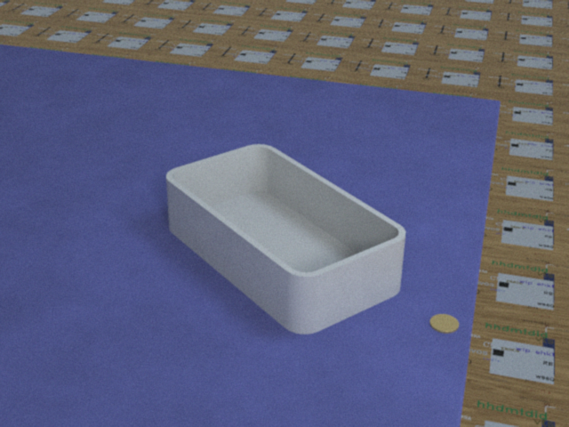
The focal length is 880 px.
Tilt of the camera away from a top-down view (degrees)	60
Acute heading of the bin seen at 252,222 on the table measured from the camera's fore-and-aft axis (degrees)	37
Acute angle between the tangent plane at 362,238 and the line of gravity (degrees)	0
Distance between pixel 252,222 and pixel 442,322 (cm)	18.9
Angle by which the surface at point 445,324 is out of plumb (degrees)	90
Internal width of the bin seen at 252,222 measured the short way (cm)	9.4
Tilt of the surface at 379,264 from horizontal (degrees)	90
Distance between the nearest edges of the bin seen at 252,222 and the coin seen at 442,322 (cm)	3.6
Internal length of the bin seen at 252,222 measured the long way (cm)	17.9
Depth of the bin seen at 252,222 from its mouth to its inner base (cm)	4.3
